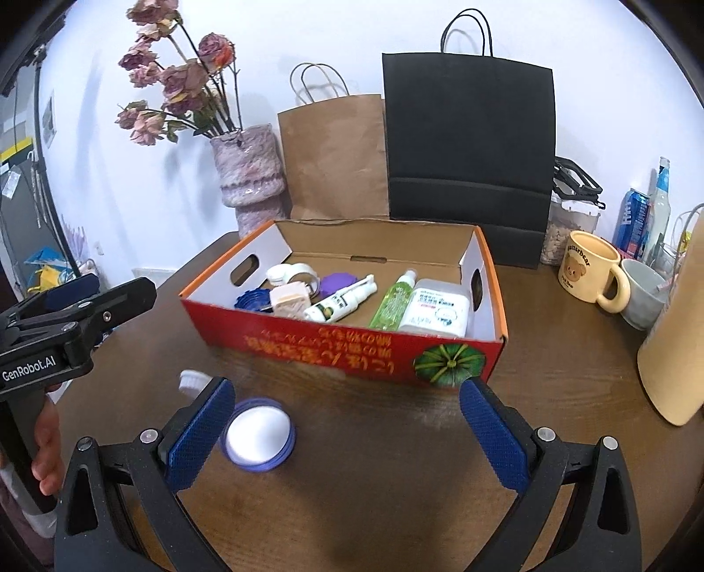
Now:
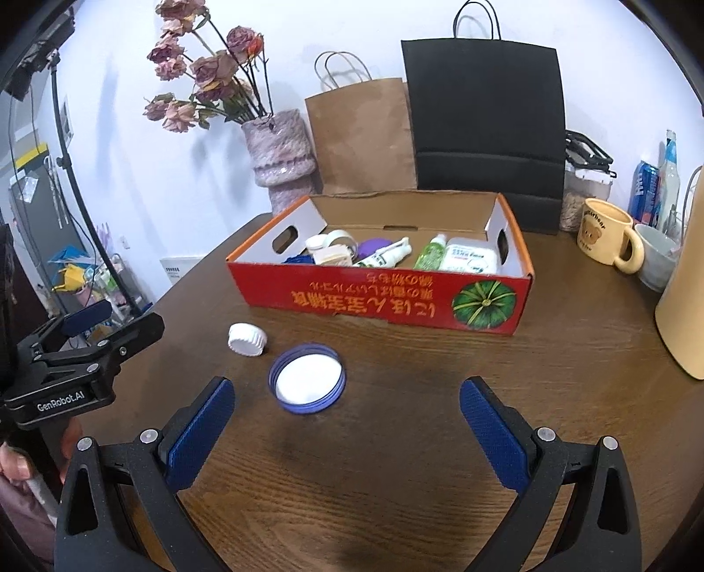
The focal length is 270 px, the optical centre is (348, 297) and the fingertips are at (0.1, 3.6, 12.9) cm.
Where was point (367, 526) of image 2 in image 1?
out of view
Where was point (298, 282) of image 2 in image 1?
[249, 328]
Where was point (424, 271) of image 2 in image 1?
[383, 328]
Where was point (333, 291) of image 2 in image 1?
[286, 341]
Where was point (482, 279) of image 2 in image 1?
[447, 342]
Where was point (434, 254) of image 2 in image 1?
[400, 298]
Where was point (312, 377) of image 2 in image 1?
[262, 433]
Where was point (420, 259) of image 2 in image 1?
[385, 302]
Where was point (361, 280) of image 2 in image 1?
[314, 334]
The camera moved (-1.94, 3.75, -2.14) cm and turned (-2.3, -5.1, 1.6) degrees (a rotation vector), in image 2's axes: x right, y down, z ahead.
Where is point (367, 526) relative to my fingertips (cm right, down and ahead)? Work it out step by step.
Same point in image 1: out of view, so can't triangulate
Depth by eye ~ 12.8 cm
Right of the camera ~ 1.2 cm
Down from the camera ~ 14.8 cm
Offset = (right, down, depth) - fingertips = (1.2, 14.8, 12.8) - (0.1, 3.6, 12.9) = (1.1, 11.2, -0.1) cm
Between the fingers? no
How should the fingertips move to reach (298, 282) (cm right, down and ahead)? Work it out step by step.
Same point in image 1: (249, 328)
Lens distortion: small
With the camera's turn undone = (249, 328) rotated by (2.3, 5.1, -1.6) degrees = (277, 319)
Disparity in y = 319 - 282 = 37 px
Pixels from centre = 319 - 297 = 22 px
Depth = (focal length * move down - pixels from centre * move ahead) / disparity = (270 * 3.75 - 22 * (-2.14)) / 37 = (1012.5 - (-47.08)) / 37 = 1059.58 / 37 = 28.6 cm
Right of the camera ~ -5.4 cm
Down from the camera ~ -1.7 cm
Offset = (right, down, depth) - fingertips = (-5.4, -1.7, 28.6) - (0.1, 3.6, 12.9) = (-5.5, -5.3, 15.7) cm
Between the fingers? no
